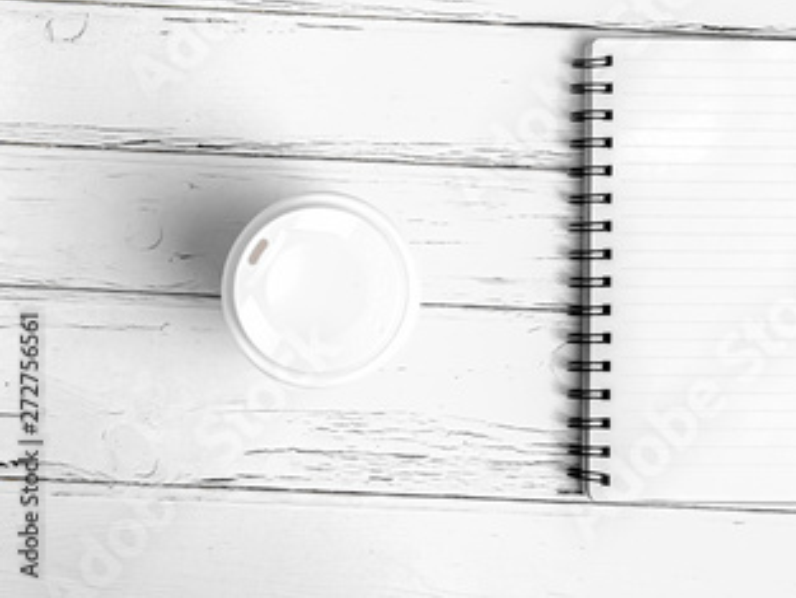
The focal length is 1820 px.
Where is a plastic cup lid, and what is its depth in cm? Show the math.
Position in the image: (319, 288)
Edges: (235, 332), (405, 248)
Size in pixels = sqrt((405 - 235)**2 + (332 - 248)**2) = 190 px
True size ~ 8.3 cm
Distance = focal length * true size / size in pixels = 1820 * 8.3 / 190 = 79.5 cm
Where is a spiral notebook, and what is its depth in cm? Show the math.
Position in the image: (746, 273)
Edges: (741, 44), (751, 502)
Size in pixels = sqrt((751 - 741)**2 + (502 - 44)**2) = 458 px
True size ~ 21.3 cm
Distance = focal length * true size / size in pixels = 1820 * 21.3 / 458 = 84.6 cm
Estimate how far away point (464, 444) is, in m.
0.85
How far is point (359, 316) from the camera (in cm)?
80.4
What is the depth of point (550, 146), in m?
0.86
